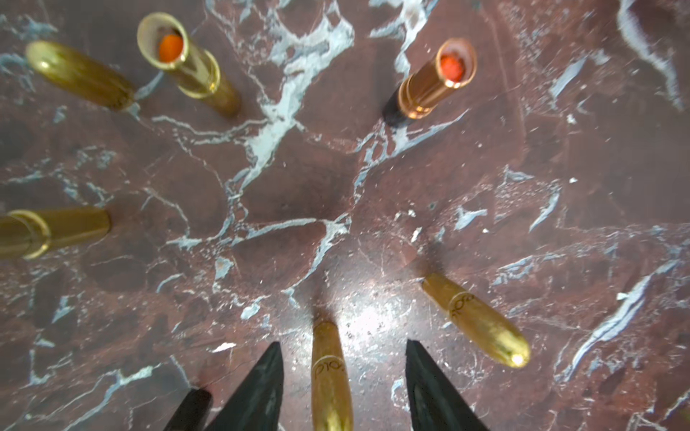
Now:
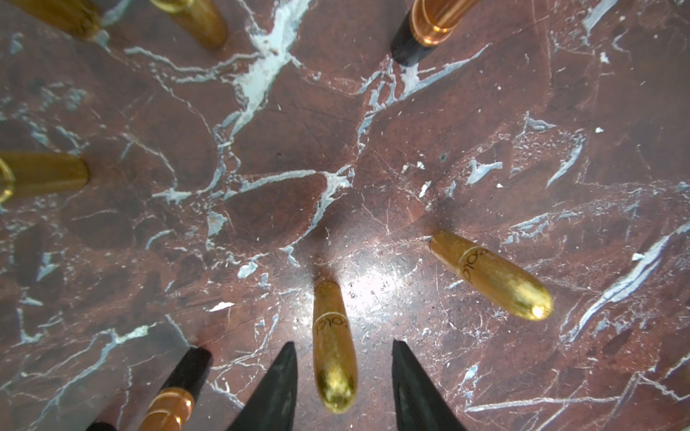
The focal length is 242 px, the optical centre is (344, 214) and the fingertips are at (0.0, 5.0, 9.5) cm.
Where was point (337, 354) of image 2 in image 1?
[334, 399]
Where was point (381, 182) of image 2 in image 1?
[375, 229]
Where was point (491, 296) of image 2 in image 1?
[478, 342]
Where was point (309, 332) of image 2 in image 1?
[307, 373]
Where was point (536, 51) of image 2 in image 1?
[510, 114]
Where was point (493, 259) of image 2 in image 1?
[478, 306]
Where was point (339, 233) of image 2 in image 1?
[337, 276]
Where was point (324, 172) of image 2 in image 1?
[323, 220]
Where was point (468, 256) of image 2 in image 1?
[456, 301]
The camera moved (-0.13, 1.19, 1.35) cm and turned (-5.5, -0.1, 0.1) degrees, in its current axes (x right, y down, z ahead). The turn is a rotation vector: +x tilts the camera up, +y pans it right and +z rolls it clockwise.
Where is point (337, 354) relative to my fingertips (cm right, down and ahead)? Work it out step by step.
In image 1: (334, 399)
Lens distortion: small, but non-square pixels can throw off triangulation
Depth by eye ≈ 9.8 cm
Right of the camera ≈ -0.3 cm
Down from the camera ≈ 5.3 cm
From the fingertips = (right, down, depth) - fingertips = (-0.3, 5.3, 9.8) - (0.0, 5.0, 9.5) = (-0.3, 0.3, 0.3) cm
Between the fingers? yes
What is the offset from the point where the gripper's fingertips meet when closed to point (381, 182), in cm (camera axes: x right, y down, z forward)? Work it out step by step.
In image 1: (375, 229)
Lens distortion: small, but non-square pixels can throw off triangulation
Depth by eye ≈ 14.7 cm
Right of the camera ≈ 2.2 cm
Down from the camera ≈ -1.8 cm
From the fingertips = (right, down, depth) - fingertips = (2.2, -1.8, 14.7) - (0.0, 5.0, 9.5) = (2.2, -6.8, 5.2) cm
Between the fingers? no
